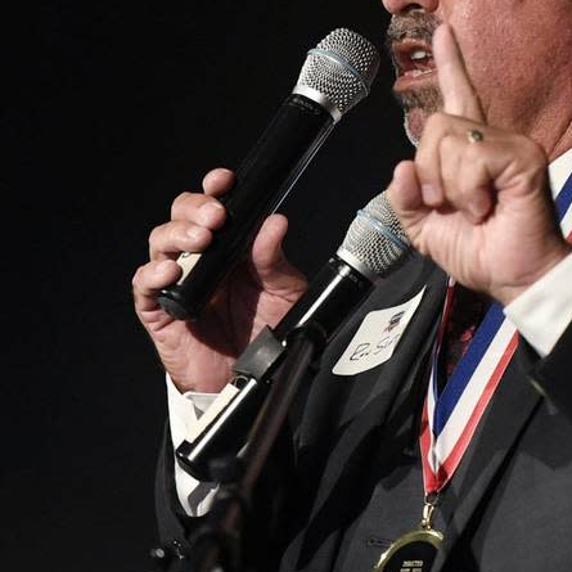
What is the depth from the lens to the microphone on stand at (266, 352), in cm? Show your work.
Opposite edges: (395, 214), (181, 469)
Physical size across the view ≈ 22.4 cm
Apparent size = √((395 - 181)² + (469 - 214)²) = 333 px
Focal length ≈ 5400 px
Distance from the camera = focal length × physical size / apparent size = 5400 × 22.4 / 333 = 363.2 cm
